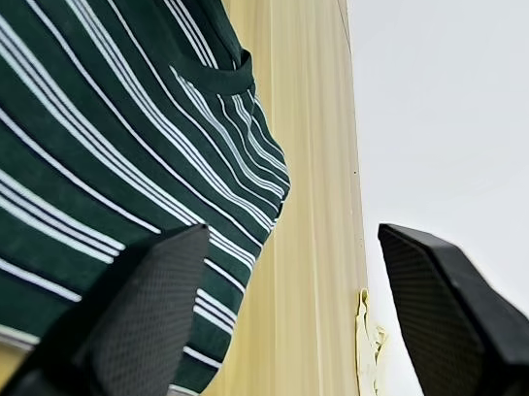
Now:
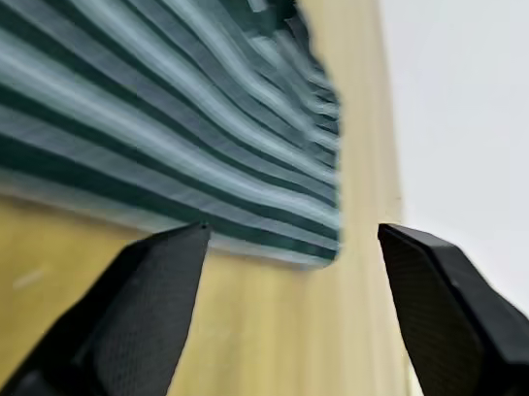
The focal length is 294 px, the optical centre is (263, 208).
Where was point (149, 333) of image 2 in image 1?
on the gripper
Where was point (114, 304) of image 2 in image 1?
on the gripper
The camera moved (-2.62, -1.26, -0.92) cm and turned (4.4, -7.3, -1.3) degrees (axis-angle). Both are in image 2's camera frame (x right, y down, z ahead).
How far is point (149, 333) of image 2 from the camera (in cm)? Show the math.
Match in image 1: it moves with the camera, so can't triangulate
Estimated depth ≈ 6.5 cm
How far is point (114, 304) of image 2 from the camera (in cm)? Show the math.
Match in image 1: it moves with the camera, so can't triangulate
Estimated depth ≈ 5.8 cm
